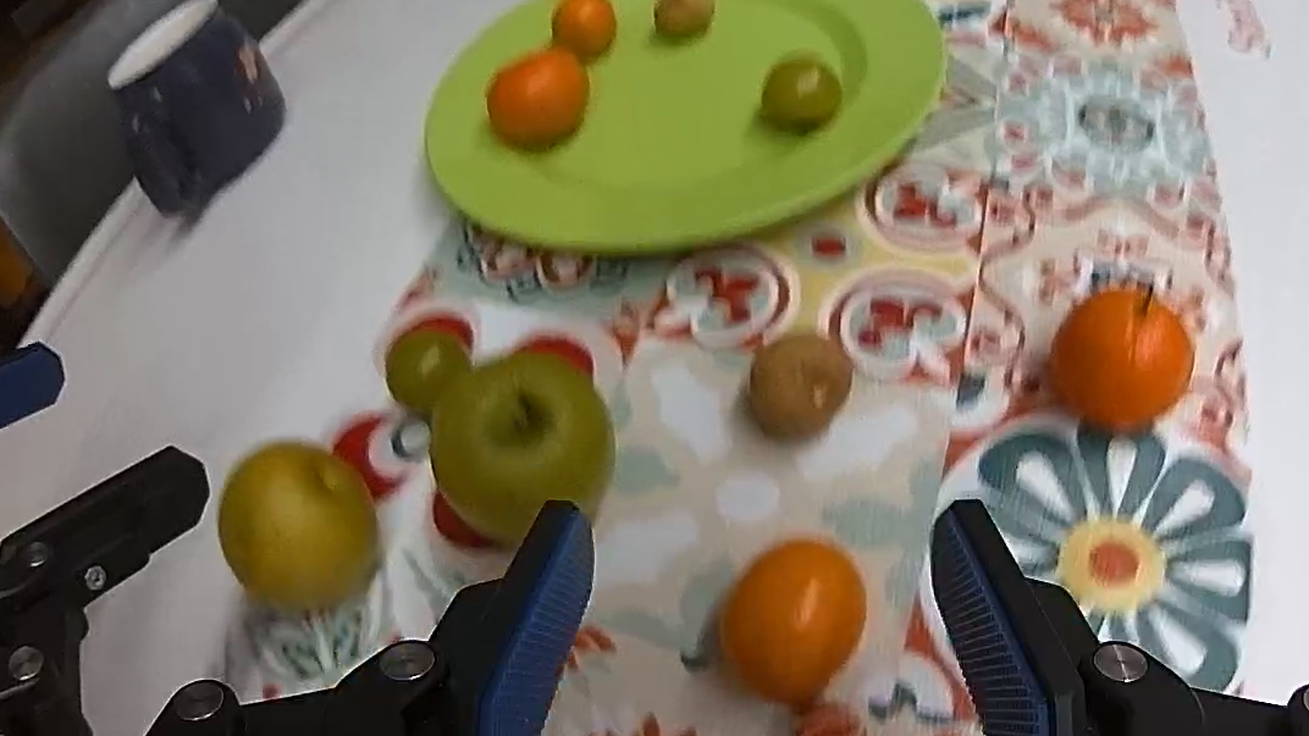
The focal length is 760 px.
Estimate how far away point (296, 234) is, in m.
0.29
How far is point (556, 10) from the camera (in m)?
0.32
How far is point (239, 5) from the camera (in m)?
0.45
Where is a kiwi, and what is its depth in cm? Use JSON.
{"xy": [797, 386], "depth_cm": 19.3}
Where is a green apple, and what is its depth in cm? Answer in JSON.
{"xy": [523, 444], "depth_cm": 17.0}
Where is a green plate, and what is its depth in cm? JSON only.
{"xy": [630, 194], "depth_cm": 26.2}
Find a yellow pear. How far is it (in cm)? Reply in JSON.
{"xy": [297, 520], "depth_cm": 16.2}
